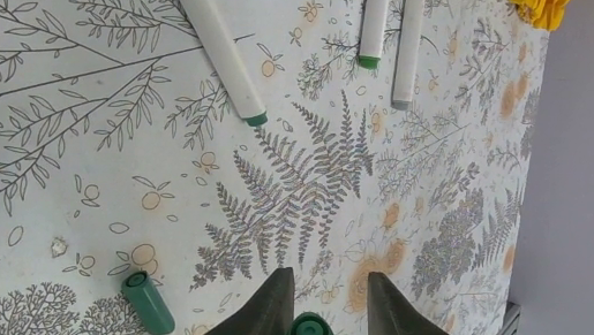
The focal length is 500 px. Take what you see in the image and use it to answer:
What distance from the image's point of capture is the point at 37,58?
0.581ft

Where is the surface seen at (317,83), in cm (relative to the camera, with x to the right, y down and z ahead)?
(1.2, -4.7, 28.6)

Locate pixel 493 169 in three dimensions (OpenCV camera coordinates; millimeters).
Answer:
(214, 2, 527)

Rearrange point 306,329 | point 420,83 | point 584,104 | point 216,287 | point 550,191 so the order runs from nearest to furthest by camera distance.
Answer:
1. point 306,329
2. point 216,287
3. point 420,83
4. point 584,104
5. point 550,191

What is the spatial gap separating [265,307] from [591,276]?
27.71 inches

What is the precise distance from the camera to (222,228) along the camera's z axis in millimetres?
251

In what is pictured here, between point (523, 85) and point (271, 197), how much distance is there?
399mm

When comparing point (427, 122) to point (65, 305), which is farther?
point (427, 122)

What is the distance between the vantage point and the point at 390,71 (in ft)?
1.11

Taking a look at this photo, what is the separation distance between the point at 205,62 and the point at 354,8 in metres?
0.11

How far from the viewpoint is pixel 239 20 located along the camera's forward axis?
0.24m

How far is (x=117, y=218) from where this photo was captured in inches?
8.21

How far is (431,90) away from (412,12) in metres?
0.08

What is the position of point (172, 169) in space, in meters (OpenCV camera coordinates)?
(-0.054, 0.002, 0.224)

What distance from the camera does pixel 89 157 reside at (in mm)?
196

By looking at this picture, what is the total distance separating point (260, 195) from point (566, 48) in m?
0.53

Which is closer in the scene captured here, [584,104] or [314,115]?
[314,115]

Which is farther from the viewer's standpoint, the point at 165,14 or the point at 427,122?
the point at 427,122

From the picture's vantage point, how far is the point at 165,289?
232mm

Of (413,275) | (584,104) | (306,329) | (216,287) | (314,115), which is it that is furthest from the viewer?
(584,104)

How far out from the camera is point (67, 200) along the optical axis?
0.19 m

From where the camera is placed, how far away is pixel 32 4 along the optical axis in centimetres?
17.4
